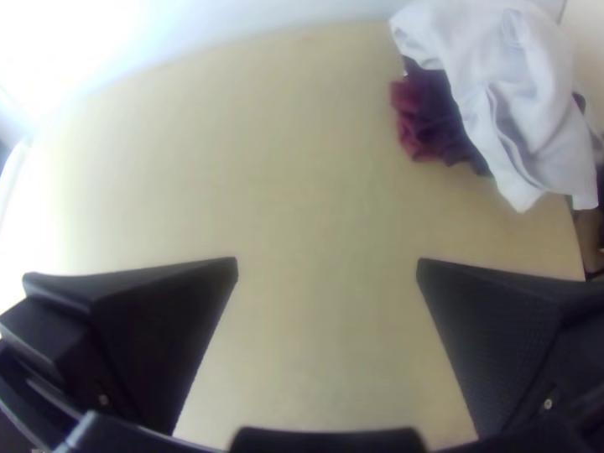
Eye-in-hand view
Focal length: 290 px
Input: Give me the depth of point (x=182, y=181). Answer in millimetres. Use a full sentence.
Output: In this image, the depth of point (x=182, y=181) is roughly 344 mm.
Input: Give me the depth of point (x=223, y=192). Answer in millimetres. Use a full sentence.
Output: In this image, the depth of point (x=223, y=192) is roughly 322 mm.
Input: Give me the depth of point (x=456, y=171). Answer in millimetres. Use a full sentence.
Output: In this image, the depth of point (x=456, y=171) is roughly 267 mm.
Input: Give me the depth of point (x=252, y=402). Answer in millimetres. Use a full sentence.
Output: In this image, the depth of point (x=252, y=402) is roughly 235 mm.
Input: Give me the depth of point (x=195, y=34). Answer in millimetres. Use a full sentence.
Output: In this image, the depth of point (x=195, y=34) is roughly 517 mm.
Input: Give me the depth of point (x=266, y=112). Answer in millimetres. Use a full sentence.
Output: In this image, the depth of point (x=266, y=112) is roughly 353 mm.
